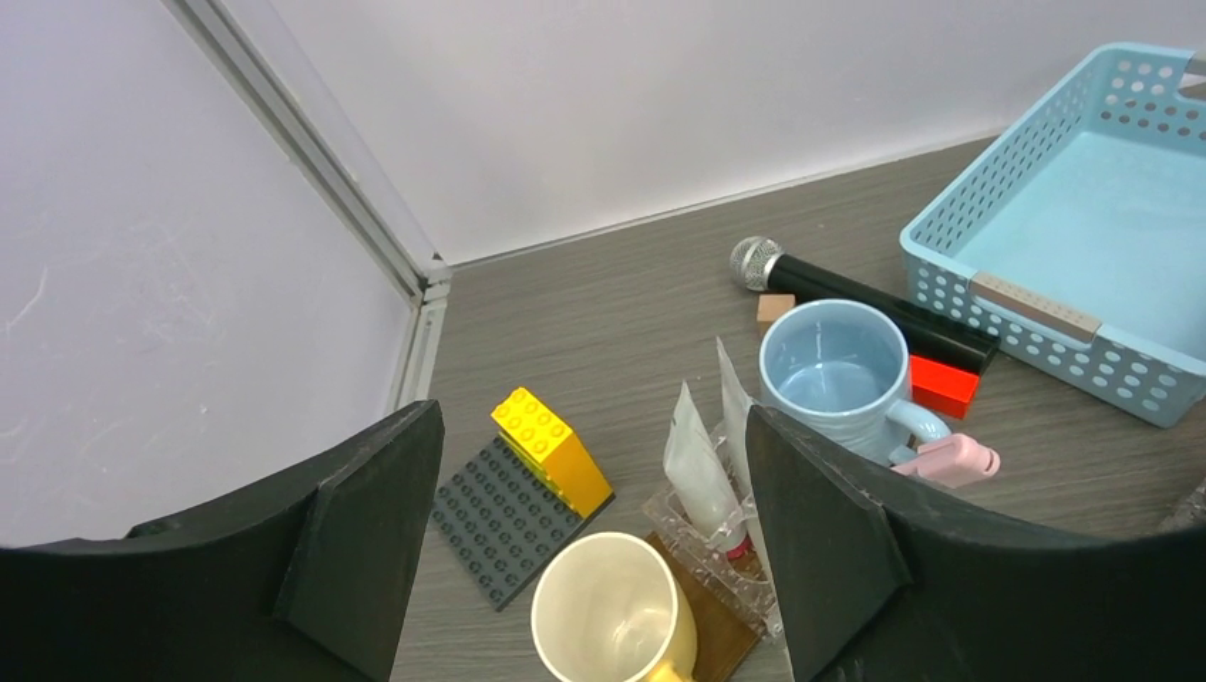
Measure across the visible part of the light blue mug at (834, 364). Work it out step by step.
True size ≈ 12.0 cm
Opposite edges: (770, 329), (946, 425)
Size in pixels = sqrt((946 - 770)^2 + (425 - 329)^2) = 200 px
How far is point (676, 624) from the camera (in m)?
0.30
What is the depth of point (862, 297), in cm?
50.2
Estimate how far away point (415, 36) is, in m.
0.57
